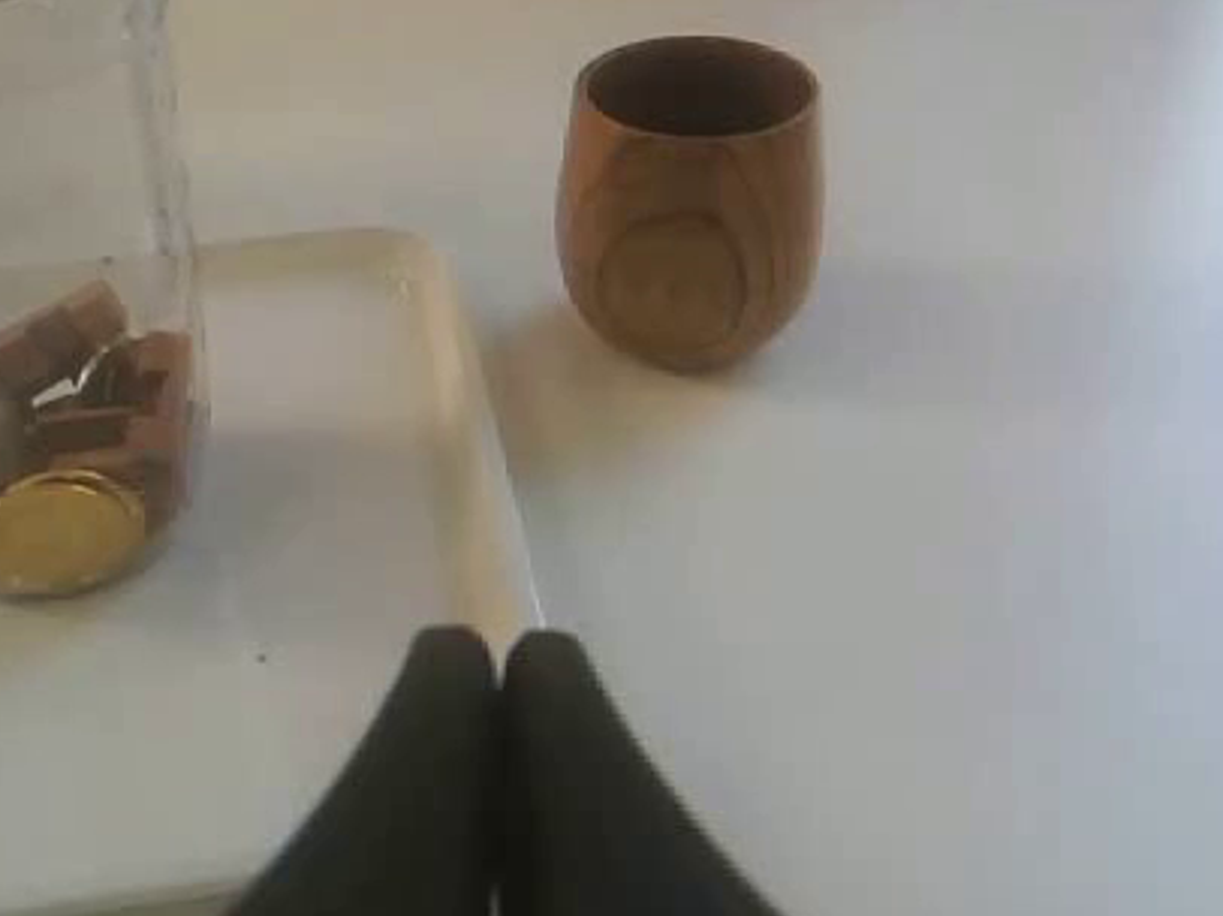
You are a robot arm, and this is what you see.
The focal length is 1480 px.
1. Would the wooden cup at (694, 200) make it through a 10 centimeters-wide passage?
Yes
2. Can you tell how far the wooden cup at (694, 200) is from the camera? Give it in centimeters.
It's 41.1 centimeters away.
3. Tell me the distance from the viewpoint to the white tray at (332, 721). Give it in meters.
0.339 meters or so.
